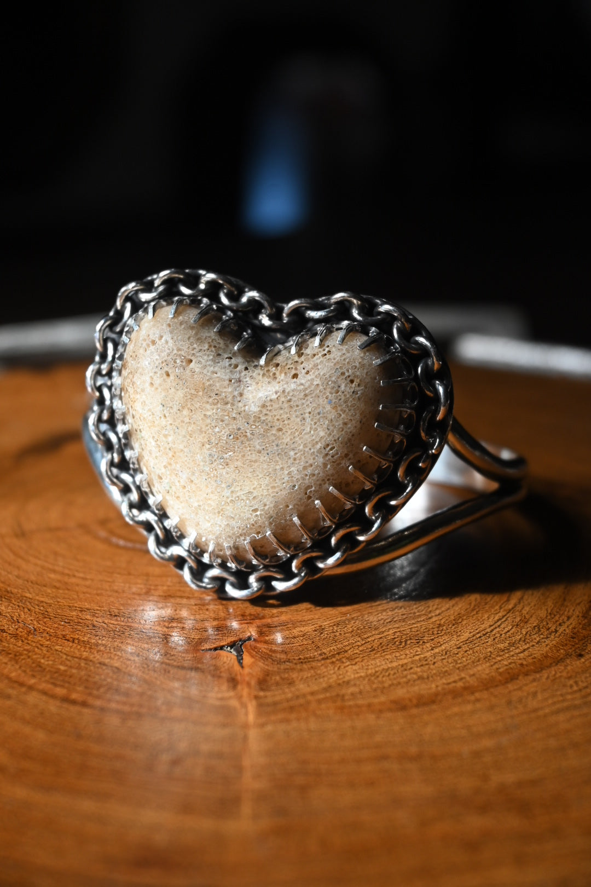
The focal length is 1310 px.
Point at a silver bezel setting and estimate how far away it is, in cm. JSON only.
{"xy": [270, 337], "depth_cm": 14.6}
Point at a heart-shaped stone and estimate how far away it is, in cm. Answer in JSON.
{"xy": [251, 430], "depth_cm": 14.1}
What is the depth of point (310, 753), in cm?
12.1
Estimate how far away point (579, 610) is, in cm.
14.0
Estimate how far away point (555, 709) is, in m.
0.125
